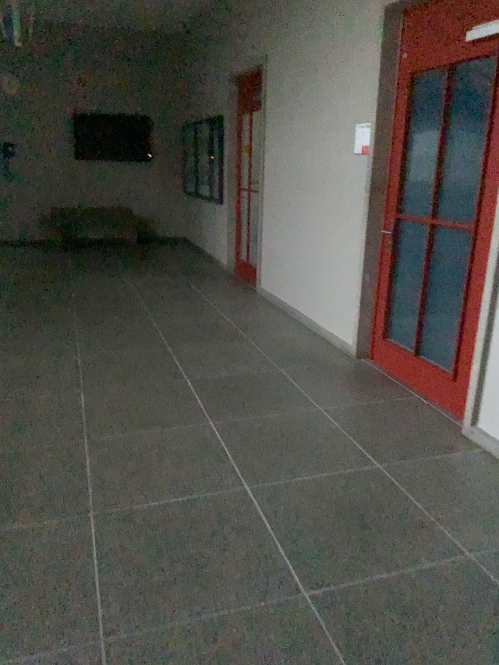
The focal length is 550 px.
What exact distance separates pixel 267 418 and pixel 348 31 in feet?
9.42

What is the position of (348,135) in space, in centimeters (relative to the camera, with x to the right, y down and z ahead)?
(74, -141, 409)

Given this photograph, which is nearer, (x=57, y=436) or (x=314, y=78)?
(x=57, y=436)

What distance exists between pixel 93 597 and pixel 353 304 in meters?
2.85

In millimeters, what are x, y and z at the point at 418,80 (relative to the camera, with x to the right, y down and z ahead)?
(1048, -1509, 3400)

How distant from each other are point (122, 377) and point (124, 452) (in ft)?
3.32

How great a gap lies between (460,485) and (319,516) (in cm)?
72

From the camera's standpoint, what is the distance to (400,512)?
2.38m

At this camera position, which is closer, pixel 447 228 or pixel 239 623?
pixel 239 623

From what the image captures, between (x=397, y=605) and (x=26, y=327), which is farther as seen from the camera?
(x=26, y=327)

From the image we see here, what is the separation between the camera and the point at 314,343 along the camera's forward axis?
15.1ft

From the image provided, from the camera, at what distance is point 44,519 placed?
7.47 ft

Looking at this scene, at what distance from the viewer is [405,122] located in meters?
3.57

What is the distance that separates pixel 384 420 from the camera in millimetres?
3215

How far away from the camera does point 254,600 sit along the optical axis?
1.88m

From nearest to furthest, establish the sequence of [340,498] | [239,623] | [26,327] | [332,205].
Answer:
[239,623]
[340,498]
[332,205]
[26,327]

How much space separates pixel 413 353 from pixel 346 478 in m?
1.32

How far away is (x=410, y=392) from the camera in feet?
11.9

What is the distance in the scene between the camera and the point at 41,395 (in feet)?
11.3

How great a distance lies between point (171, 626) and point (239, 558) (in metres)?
0.38

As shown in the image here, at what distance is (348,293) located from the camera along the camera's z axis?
14.0 feet

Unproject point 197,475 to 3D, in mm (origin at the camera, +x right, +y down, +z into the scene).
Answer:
(-242, 713, 2617)

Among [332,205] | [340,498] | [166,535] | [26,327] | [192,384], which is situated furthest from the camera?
[26,327]
